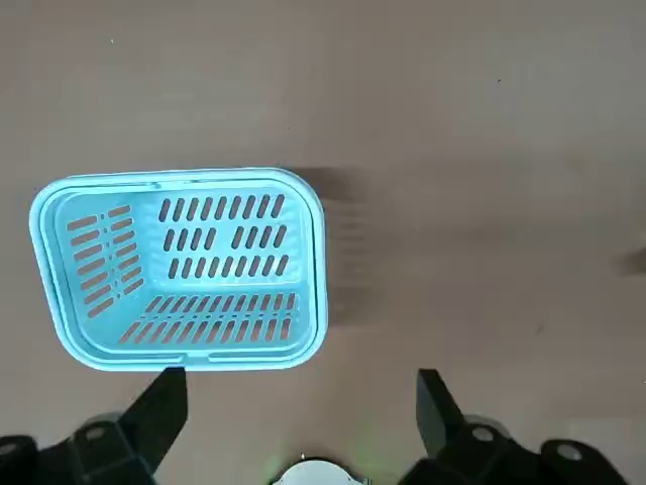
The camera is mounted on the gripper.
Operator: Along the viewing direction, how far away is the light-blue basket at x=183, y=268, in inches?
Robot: Estimated at 24.6 in.
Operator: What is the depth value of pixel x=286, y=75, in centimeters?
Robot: 54.3 cm from the camera.
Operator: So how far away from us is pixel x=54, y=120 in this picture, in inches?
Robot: Its depth is about 22.4 in.
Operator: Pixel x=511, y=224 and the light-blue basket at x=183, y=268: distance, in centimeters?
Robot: Best guess: 51.5 cm.
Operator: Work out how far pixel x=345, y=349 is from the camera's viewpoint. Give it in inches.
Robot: That's 26.0 in.
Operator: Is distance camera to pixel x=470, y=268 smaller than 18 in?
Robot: No
